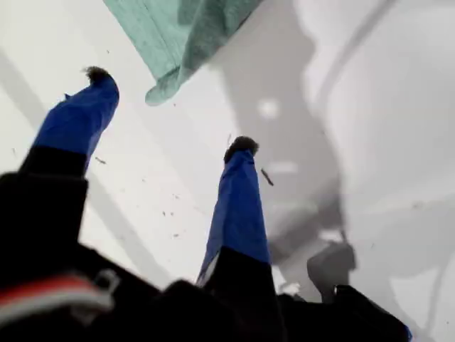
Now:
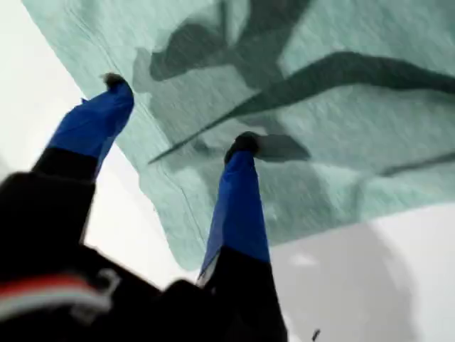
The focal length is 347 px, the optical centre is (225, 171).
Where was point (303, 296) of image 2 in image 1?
[238, 98]
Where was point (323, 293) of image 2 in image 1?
[252, 90]
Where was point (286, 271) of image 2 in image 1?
[224, 75]
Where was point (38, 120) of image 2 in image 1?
out of view
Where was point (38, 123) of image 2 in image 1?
out of view
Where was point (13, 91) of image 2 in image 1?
out of view
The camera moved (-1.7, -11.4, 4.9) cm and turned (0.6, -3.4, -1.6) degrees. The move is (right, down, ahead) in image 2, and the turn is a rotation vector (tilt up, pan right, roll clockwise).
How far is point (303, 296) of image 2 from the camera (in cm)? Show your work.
In image 1: (238, 98)
Lens distortion: small
Without the rotation = (238, 98) rotated by (-0.6, 3.4, 1.6) degrees = (261, 102)
Shift in y = 102 − 296 = -194 px
Pixels from centre = 102 − 171 = -69 px
Depth = (focal length × move down − pixels from centre × move ahead) ÷ shift = (347 × (-11.4) − (-69) × 4.9) ÷ (-194) = (-3955.8 − (-338.1)) ÷ (-194) = -3617.7 ÷ (-194) = 18.6 cm
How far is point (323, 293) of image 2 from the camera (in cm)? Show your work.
In image 1: (252, 90)
Lens distortion: small
Without the rotation = (252, 90) rotated by (-0.6, 3.4, 1.6) degrees = (275, 94)
Shift in y = 94 − 293 = -199 px
Pixels from centre = 94 − 171 = -77 px
Depth = (focal length × move down − pixels from centre × move ahead) ÷ shift = (347 × (-11.4) − (-77) × 4.9) ÷ (-199) = (-3955.8 − (-377.3)) ÷ (-199) = -3578.5 ÷ (-199) = 18.0 cm
